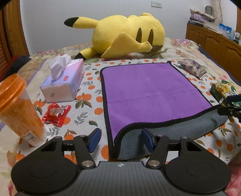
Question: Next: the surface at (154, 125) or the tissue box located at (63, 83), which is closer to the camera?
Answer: The surface at (154, 125).

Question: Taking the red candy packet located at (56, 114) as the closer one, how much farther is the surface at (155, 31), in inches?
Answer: Approximately 9.1 in.

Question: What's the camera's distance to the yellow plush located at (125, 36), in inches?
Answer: Approximately 15.2 in.

